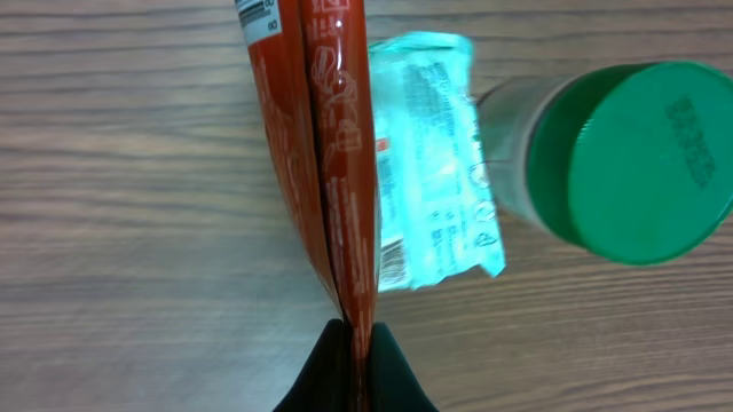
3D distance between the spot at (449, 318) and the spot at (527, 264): 5.5 cm
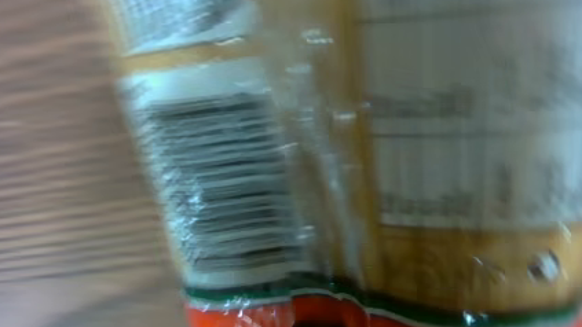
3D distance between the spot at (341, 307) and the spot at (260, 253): 2.3 cm
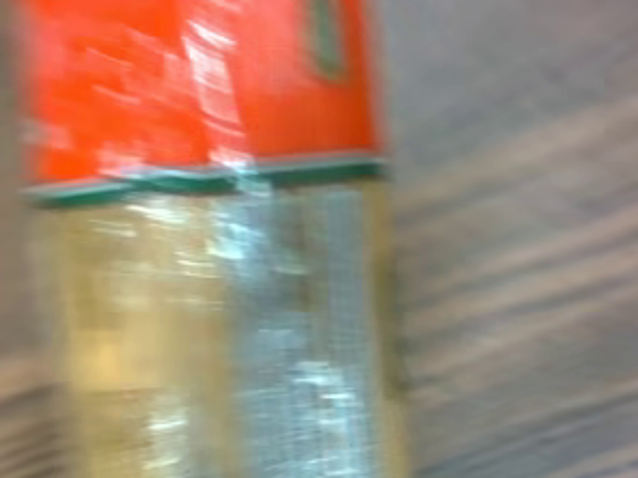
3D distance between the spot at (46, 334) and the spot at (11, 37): 8.5 cm
